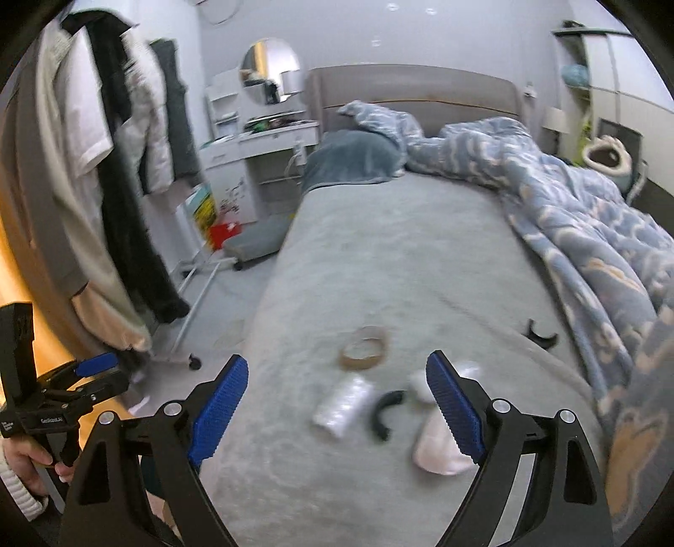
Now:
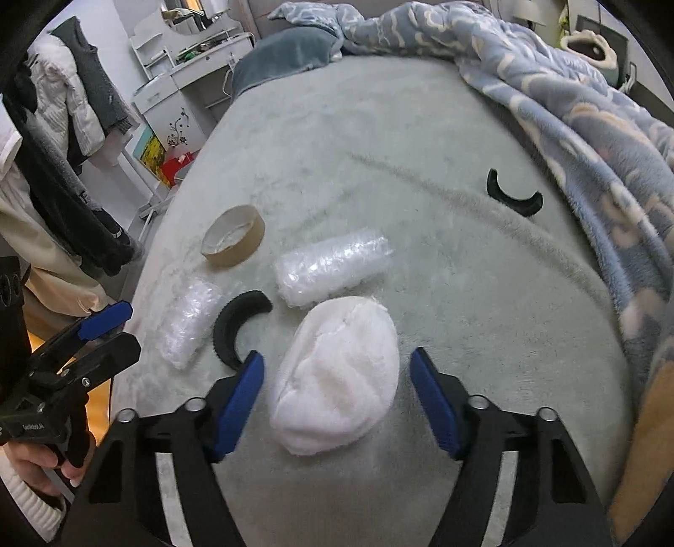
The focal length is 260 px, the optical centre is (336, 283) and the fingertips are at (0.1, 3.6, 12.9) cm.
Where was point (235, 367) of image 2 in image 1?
[382, 438]
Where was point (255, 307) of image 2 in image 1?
[393, 401]
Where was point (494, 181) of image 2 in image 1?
[531, 328]
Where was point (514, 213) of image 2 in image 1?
[540, 349]
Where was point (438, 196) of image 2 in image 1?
[498, 337]
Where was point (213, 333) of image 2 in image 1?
[365, 416]
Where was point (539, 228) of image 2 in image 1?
[554, 357]
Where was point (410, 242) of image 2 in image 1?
[484, 367]
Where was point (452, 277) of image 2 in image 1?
[508, 388]
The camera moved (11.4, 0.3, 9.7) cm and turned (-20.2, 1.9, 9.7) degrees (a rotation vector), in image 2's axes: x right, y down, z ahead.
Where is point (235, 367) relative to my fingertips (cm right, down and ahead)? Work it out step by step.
Match in image 1: (382, 438)
Lens distortion: too large to triangulate
Depth ≈ 13.6 cm
Right of the camera ≈ -5.8 cm
Down from the camera ≈ 4.8 cm
From the fingertips = (right, down, depth) − fingertips = (-5.8, 4.8, 13.6) − (0.1, 3.6, 12.9) = (-5.9, 1.2, 0.7) cm
Between the fingers? no
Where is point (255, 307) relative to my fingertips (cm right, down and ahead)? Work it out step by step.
Match in image 1: (393, 401)
Lens distortion: too large to triangulate
Depth ≈ 15.9 cm
Right of the camera ≈ -5.2 cm
Down from the camera ≈ 1.5 cm
From the fingertips = (right, down, depth) − fingertips = (-5.2, 1.5, 15.9) − (0.1, 3.6, 12.9) = (-5.3, -2.1, 3.0) cm
Between the fingers? no
